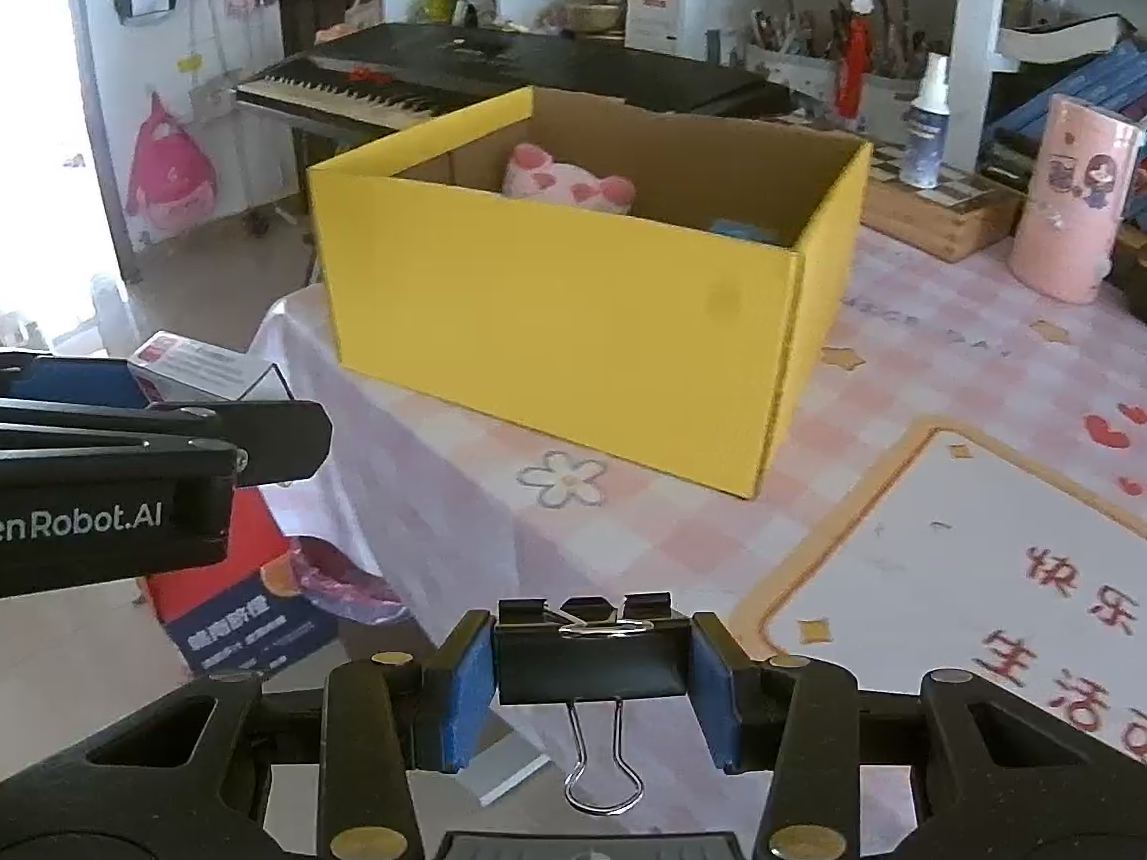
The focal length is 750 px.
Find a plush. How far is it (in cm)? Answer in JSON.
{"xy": [533, 178], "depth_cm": 43.8}
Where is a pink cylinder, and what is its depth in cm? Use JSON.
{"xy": [1082, 178], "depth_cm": 44.9}
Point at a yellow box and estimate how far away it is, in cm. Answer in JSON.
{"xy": [655, 339], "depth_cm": 29.4}
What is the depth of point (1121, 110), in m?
0.537
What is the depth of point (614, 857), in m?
0.055
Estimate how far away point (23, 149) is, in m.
1.936
